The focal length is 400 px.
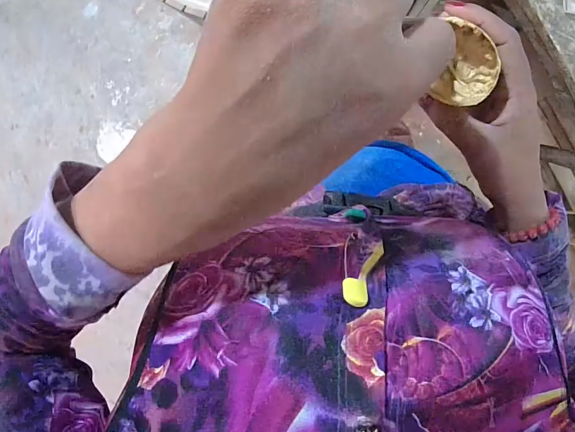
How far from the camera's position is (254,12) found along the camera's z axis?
0.11m

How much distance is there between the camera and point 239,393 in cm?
16.2

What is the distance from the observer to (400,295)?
19.0cm

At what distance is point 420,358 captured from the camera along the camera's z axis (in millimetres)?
167

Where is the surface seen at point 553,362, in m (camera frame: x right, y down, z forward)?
(0.141, 0.075, 0.166)

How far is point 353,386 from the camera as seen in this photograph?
0.532ft

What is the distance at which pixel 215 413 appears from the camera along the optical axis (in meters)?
0.16

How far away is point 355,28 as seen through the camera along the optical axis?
0.375ft

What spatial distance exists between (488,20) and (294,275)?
0.19 m

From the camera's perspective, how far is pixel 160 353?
0.18 m

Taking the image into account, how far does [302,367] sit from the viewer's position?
168 millimetres

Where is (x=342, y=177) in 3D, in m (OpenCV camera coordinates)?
(0.045, -0.032, 0.323)

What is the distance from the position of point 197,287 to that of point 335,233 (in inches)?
3.33

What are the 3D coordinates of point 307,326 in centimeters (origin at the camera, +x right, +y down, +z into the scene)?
(0.9, 5.2, 18.1)

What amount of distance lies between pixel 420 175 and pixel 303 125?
246mm

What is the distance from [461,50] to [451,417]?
0.21 m
